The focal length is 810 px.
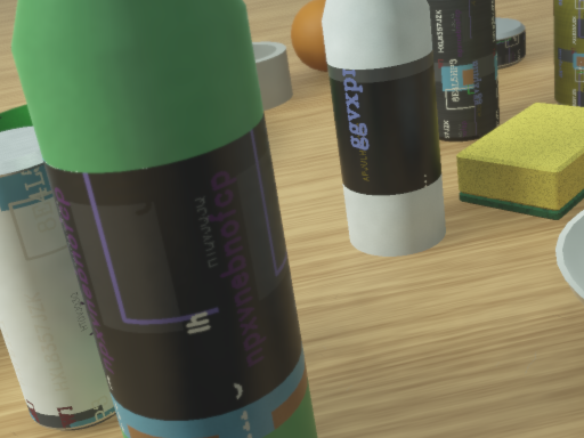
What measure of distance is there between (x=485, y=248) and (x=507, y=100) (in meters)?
0.270

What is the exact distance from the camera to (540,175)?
487mm

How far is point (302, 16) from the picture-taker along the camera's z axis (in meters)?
0.842

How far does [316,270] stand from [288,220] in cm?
7.7

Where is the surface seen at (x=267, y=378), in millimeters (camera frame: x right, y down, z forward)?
(-9, 56, 285)

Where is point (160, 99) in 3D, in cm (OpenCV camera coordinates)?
(-3.8, -3.5, 23.4)

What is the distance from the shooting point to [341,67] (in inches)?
17.46

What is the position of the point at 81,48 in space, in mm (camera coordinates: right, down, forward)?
(-59, -48, 227)

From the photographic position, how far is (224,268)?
0.857 ft

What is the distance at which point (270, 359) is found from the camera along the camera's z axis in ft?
0.934

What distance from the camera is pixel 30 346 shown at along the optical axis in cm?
35.2

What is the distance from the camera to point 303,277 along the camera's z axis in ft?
1.557

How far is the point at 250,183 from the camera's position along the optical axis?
0.261 metres

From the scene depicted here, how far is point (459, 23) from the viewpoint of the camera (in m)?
0.588
